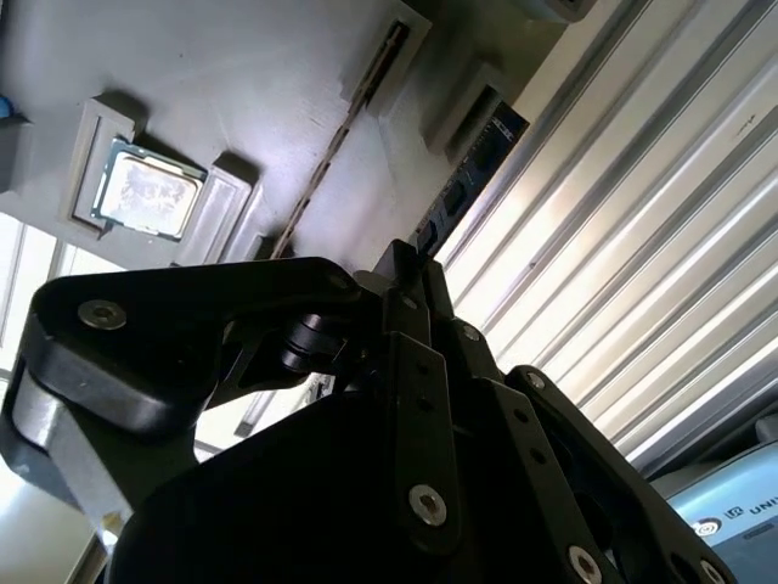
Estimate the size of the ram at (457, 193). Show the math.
Real size: about 4.9 cm
Edge pixels: (418, 248), (515, 112)
Apparent size = sqrt((515 - 418)^2 + (248 - 112)^2) = 167 px
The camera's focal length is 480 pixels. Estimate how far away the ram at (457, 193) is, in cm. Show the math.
Distance = focal length * real size / apparent size = 480 * 4.9 / 167 = 14.1 cm
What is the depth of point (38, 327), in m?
0.066
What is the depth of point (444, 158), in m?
0.196
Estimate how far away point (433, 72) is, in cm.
17.9
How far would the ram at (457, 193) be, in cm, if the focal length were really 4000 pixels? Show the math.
Distance = focal length * real size / apparent size = 4000 * 4.9 / 167 = 117.4 cm
